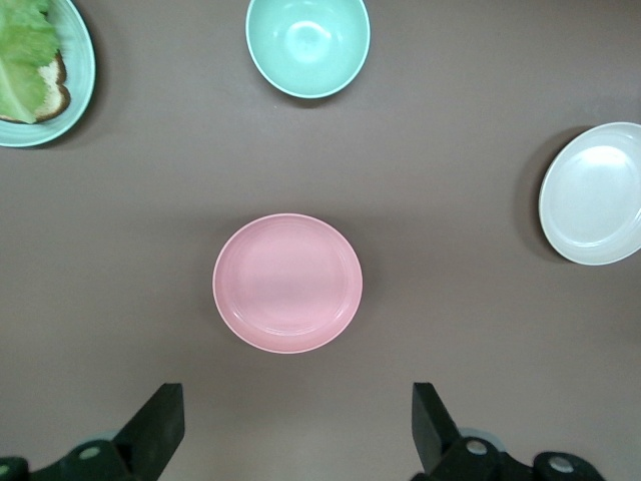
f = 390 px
[INFO] distance from fingertips to the pink plate at (287, 283): 37.8cm
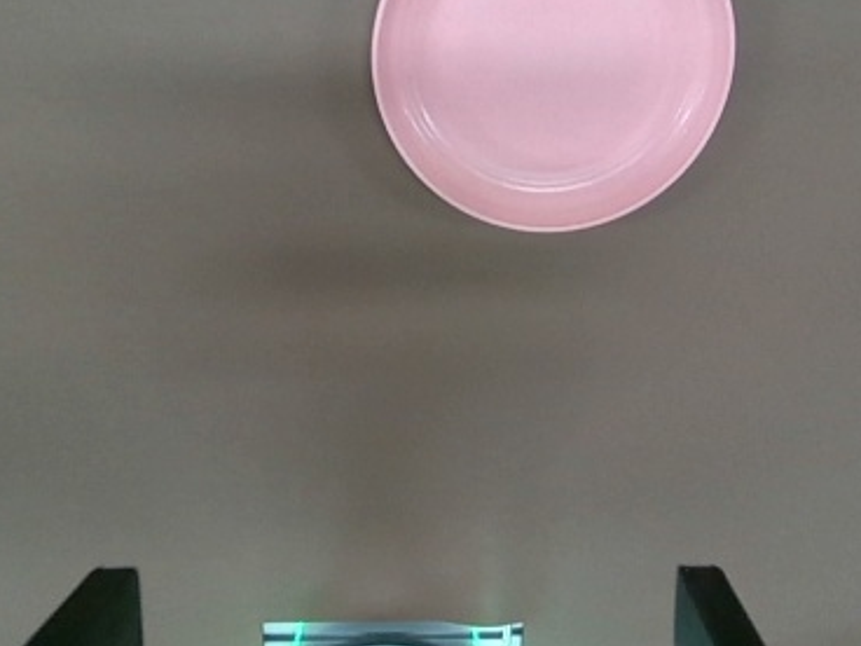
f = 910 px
[INFO] distance from fingertips to the pink plate at (555, 50): 39.1cm
